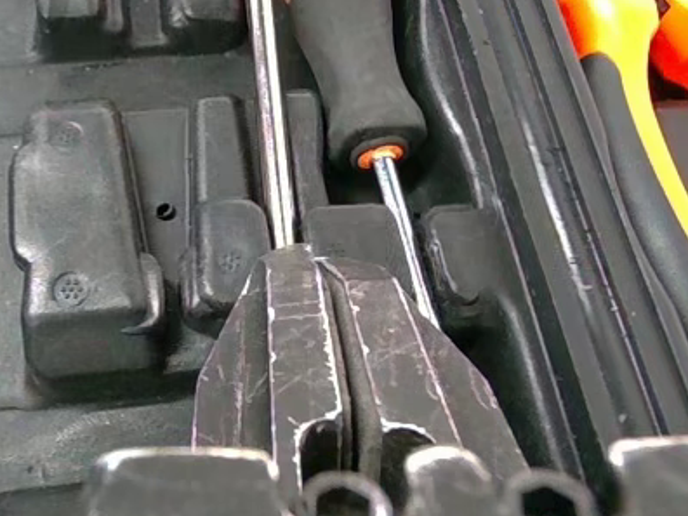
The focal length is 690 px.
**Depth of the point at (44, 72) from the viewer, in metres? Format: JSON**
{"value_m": 0.141}

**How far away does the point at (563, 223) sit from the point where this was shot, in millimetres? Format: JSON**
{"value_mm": 124}

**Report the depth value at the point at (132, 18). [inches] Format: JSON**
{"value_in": 5.8}

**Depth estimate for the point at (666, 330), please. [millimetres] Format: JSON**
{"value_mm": 118}

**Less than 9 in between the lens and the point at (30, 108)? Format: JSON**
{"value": true}

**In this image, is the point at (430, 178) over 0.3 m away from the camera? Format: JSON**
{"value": false}

